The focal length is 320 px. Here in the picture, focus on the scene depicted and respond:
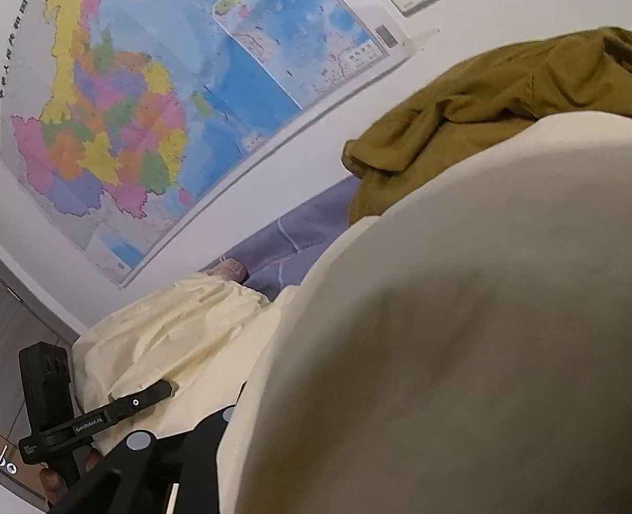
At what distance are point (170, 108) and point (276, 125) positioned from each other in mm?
166

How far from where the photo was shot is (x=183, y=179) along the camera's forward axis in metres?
0.469

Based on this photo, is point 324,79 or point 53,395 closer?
point 53,395

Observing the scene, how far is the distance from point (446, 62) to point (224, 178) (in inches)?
13.44

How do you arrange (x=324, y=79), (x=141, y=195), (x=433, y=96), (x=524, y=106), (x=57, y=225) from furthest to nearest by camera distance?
(x=57, y=225) → (x=141, y=195) → (x=324, y=79) → (x=433, y=96) → (x=524, y=106)

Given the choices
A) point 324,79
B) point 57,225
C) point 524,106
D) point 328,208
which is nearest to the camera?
point 524,106

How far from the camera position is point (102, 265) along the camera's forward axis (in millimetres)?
726

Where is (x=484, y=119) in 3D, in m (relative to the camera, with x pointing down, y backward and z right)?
(-0.113, -0.214, 0.137)

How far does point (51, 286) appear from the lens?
3.205 feet

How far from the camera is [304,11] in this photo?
0.871 ft

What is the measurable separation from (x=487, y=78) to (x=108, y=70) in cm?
50.1

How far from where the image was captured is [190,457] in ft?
0.198

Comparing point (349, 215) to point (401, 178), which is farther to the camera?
point (349, 215)

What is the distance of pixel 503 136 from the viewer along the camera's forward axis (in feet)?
0.615

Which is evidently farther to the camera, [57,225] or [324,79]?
[57,225]

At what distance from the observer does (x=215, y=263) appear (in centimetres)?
57.6

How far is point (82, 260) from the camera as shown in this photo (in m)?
0.741

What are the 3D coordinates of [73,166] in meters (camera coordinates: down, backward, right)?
(-0.199, -0.499, -0.504)

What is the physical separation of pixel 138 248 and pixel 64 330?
3.214ft

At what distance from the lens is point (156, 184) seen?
19.31 inches

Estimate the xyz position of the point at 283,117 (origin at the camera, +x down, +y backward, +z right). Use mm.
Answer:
(-173, -363, -40)

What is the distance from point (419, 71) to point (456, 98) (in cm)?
7.9
